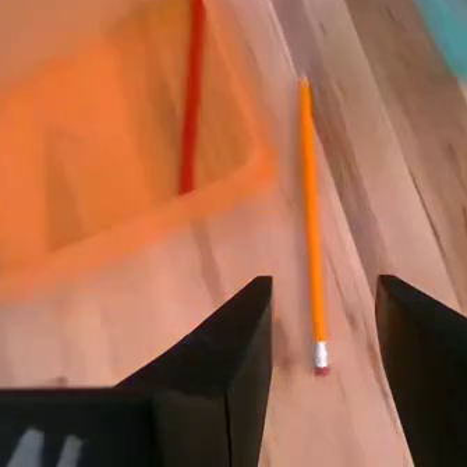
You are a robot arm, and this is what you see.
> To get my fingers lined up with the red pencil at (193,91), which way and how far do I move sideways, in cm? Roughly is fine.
Maybe 8cm to the left.
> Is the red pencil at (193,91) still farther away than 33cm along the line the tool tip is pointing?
No.
